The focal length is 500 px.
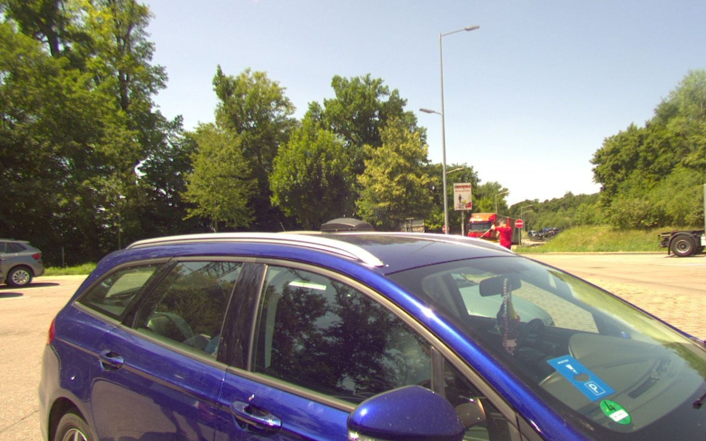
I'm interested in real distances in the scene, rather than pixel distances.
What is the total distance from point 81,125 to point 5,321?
22.0 meters

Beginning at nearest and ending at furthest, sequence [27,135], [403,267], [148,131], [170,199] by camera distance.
[403,267]
[27,135]
[148,131]
[170,199]

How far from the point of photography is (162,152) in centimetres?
3986

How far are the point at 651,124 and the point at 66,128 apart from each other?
49.8 m

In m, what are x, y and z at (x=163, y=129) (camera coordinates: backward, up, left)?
(-43.25, 7.52, 16.09)

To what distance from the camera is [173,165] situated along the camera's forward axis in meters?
39.2

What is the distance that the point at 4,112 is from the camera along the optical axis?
26.3 metres

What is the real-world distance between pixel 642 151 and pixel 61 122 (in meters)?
45.4

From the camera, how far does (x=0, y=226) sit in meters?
26.8

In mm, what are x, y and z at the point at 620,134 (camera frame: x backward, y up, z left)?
(-49003, 8350, -26567)

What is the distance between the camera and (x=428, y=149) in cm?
2414

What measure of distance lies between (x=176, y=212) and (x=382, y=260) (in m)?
39.5

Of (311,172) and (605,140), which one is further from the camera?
(605,140)

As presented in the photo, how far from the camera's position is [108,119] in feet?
100

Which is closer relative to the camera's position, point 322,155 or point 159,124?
point 322,155

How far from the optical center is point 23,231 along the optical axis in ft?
89.7

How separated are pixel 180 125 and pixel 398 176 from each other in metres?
26.6

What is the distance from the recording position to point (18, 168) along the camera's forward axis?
26492 millimetres

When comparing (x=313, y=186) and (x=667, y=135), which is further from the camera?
(x=667, y=135)

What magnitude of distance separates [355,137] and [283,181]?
39.4 meters

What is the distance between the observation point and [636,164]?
4556 centimetres

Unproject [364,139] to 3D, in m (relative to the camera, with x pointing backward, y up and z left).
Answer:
(-71.61, 11.18, -1.72)

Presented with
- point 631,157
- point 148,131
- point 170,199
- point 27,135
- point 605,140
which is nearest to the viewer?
point 27,135
